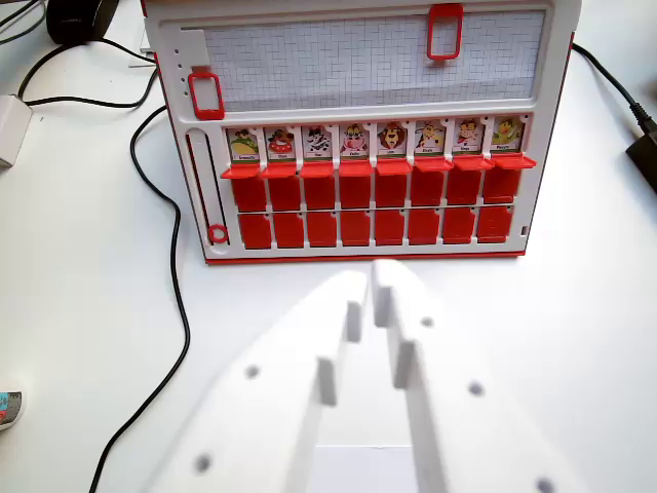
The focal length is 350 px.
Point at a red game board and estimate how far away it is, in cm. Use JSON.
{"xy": [359, 134], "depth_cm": 29.1}
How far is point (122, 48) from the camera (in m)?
0.441
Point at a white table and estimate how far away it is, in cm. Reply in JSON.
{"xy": [82, 308], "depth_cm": 33.7}
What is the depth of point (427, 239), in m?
0.335
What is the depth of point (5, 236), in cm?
36.4
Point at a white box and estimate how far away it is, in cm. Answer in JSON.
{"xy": [9, 127], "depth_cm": 38.7}
